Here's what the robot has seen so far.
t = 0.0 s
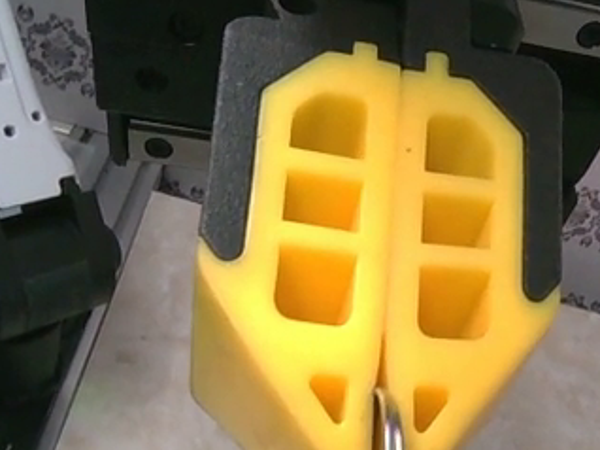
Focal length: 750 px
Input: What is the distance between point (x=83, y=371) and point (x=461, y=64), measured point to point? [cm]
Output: about 45.6 centimetres
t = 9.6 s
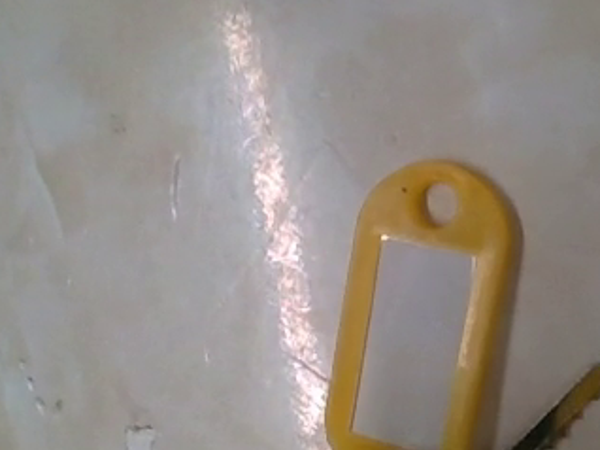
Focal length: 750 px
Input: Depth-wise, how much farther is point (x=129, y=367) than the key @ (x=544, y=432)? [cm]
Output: about 3.0 centimetres
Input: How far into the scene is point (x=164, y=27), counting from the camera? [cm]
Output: about 12.0 centimetres
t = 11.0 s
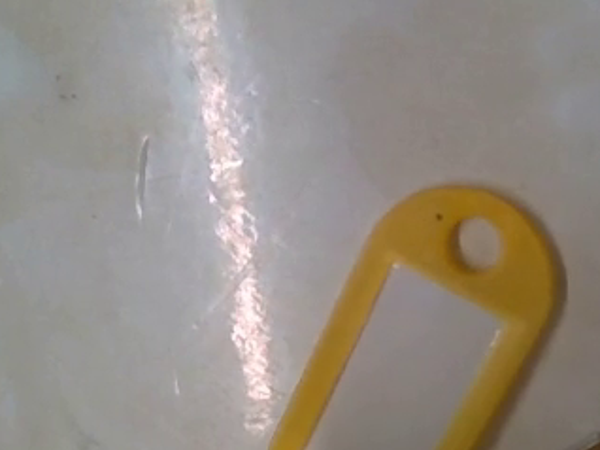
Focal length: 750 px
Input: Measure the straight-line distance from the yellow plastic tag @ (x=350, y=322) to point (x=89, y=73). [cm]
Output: about 4.4 centimetres
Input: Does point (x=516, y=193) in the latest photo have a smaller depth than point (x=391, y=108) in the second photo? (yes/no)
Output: yes
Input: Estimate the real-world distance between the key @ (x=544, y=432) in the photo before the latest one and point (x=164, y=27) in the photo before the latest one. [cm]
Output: about 8.3 centimetres
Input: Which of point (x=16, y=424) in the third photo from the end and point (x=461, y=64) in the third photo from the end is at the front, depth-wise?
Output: point (x=461, y=64) in the third photo from the end
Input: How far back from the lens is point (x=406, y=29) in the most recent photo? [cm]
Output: about 8.0 centimetres
